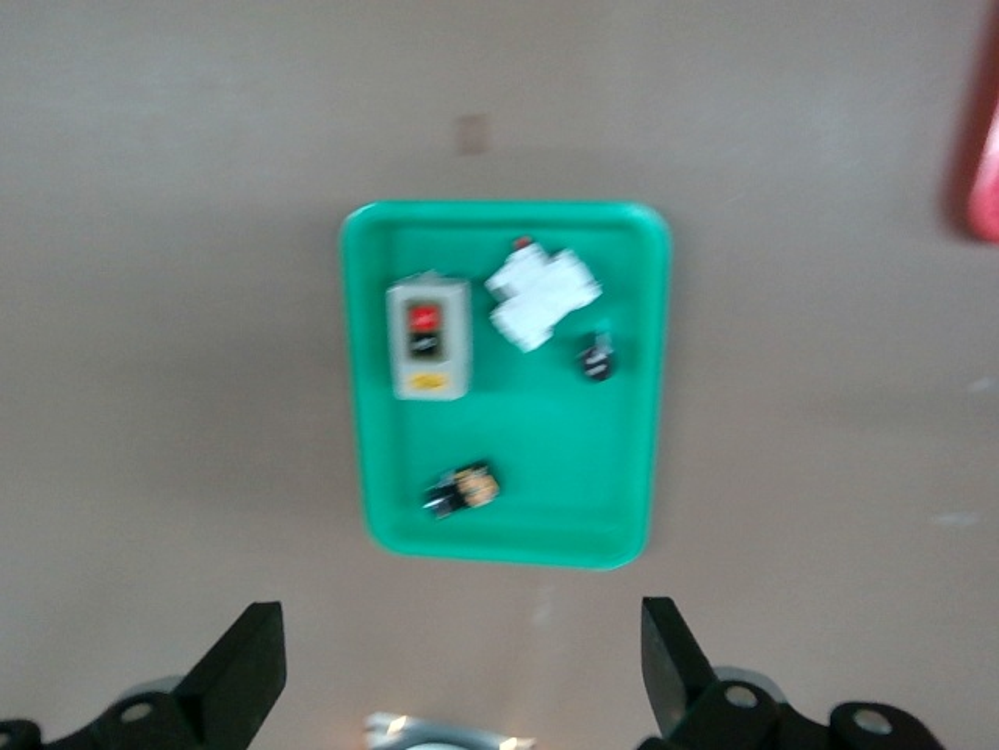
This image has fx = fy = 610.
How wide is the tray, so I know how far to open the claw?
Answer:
26.4 centimeters
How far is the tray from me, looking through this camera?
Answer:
55.8 centimeters
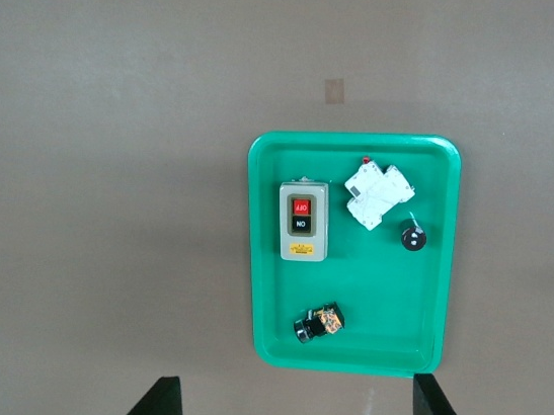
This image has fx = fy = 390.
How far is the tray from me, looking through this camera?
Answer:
54.7 centimeters
